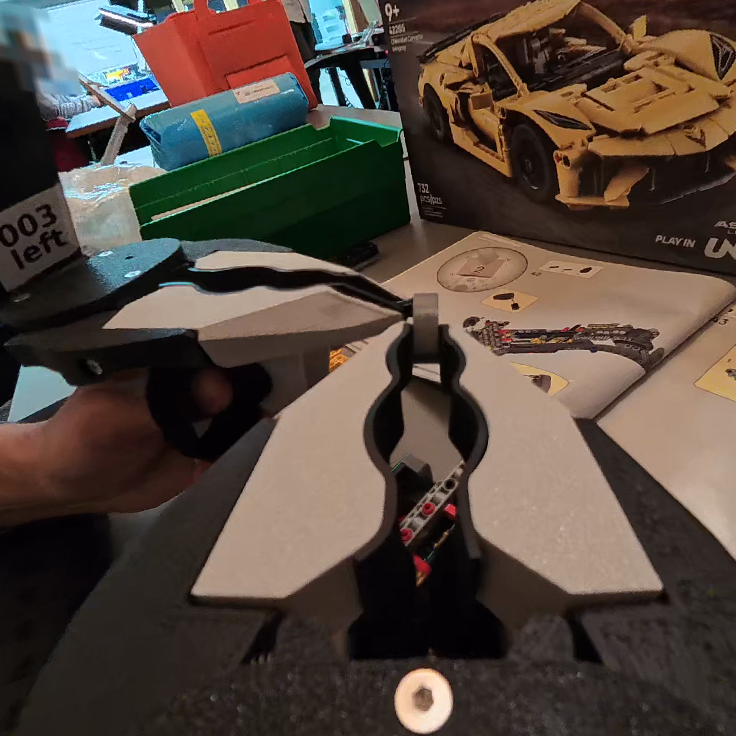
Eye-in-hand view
Input: How far does the camera sit from the surface at 561,491?
[A] 35.6 cm
[B] 77.8 cm
[C] 7.5 cm
[D] 16.3 cm
Output: [C]
Input: Is the surface at 700,274 more in the foreground than the surface at 347,25?
[A] Yes
[B] No
Output: [A]
Input: how far is it the surface at 347,25 to the surface at 237,609
[A] 1123.9 cm
[B] 2054.2 cm
[C] 614.9 cm
[D] 336.4 cm
Output: [C]
Input: How far into the scene is the surface at 237,609, counting from the camera?
[A] 3.9 cm
[B] 6.6 cm
Output: [B]
Input: which is nearer, the surface at 558,98 or the surface at 379,651
[A] the surface at 558,98
[B] the surface at 379,651
Output: [B]
Input: what depth is the surface at 524,485 at
[A] 1.6 cm
[B] 7.7 cm
[C] 3.5 cm
[D] 0.8 cm
Output: [B]
